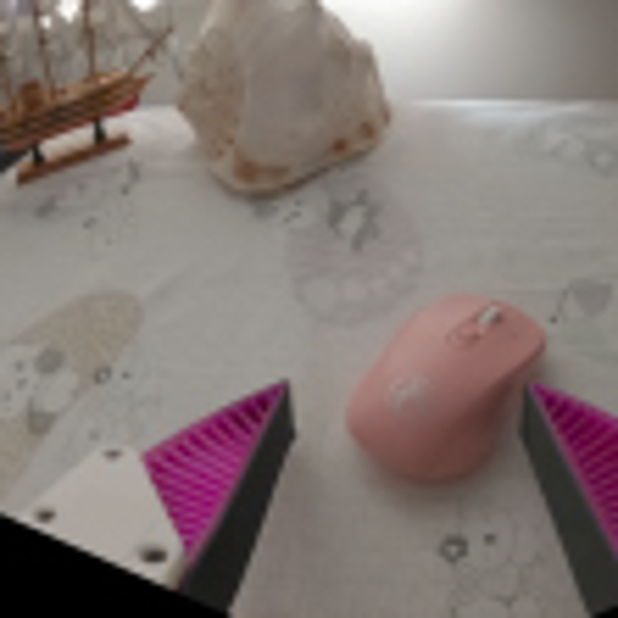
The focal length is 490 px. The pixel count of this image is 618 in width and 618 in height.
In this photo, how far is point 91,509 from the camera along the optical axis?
88 millimetres

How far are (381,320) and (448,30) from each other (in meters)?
0.551

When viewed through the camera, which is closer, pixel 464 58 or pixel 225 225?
pixel 225 225

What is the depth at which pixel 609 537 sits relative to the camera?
7.1cm

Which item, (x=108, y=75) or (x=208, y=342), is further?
(x=108, y=75)

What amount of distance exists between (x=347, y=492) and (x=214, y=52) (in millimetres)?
326

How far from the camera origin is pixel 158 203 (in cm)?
37.0

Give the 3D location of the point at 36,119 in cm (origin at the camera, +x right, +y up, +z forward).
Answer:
(-26.5, 15.3, 37.6)

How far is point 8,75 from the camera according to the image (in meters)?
0.346

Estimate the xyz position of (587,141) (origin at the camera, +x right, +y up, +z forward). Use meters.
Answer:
(0.259, 0.150, 0.383)

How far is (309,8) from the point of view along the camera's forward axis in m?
0.302

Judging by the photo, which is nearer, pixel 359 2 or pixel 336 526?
pixel 336 526

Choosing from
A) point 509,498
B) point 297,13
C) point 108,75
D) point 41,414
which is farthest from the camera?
point 108,75

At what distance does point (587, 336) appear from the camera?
23.6 centimetres

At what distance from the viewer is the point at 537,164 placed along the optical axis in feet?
1.192

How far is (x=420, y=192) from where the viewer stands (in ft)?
1.150

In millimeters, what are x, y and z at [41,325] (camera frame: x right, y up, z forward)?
(-176, -20, 281)

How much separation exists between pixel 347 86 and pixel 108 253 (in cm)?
22.9

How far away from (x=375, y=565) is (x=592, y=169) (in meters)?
0.354

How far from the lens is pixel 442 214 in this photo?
1.081 feet

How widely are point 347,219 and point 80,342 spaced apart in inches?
7.79

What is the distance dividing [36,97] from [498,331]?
433 mm

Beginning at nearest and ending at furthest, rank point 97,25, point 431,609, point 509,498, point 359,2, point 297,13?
1. point 431,609
2. point 509,498
3. point 297,13
4. point 97,25
5. point 359,2
